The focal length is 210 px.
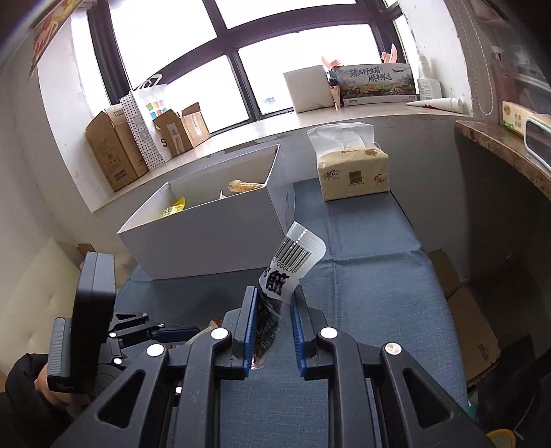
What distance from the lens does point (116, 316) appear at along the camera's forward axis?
0.189m

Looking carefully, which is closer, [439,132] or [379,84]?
[439,132]

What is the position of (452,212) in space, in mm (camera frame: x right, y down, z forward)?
(552, -79, 468)

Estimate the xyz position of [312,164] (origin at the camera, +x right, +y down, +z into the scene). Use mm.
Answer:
(99, -178, 482)

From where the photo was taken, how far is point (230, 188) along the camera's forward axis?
1.085 ft

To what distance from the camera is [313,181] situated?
491 mm

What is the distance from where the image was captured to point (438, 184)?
0.433 metres

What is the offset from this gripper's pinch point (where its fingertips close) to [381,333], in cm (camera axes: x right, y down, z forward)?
(10.8, 5.8, 4.7)

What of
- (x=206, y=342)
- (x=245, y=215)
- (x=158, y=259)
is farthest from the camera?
(x=158, y=259)

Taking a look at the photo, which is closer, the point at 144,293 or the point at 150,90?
the point at 144,293

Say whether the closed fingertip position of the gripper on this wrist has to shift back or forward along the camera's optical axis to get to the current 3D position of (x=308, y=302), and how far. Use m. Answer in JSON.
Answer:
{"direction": "forward", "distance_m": 0.108}

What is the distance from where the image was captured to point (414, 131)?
37.2 cm

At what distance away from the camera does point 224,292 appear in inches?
11.49

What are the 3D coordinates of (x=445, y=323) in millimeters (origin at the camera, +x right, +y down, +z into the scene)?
(180, 87, 151)

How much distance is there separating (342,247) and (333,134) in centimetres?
21.8

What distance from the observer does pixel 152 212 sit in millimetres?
405

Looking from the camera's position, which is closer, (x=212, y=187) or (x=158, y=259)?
(x=158, y=259)

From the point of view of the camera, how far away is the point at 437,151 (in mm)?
380

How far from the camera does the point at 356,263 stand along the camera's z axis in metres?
0.258

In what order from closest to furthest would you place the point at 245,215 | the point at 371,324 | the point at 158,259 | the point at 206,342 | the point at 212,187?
the point at 206,342 < the point at 371,324 < the point at 245,215 < the point at 158,259 < the point at 212,187

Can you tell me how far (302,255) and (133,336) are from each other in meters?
0.195

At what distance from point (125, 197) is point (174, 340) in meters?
0.659

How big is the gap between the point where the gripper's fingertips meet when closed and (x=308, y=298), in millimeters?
125

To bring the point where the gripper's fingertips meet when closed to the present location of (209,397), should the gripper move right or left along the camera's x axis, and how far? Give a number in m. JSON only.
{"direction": "left", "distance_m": 0.020}

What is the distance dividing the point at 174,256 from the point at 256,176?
0.752ft

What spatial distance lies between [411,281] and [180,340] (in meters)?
0.280

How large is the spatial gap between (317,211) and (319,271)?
14.8cm
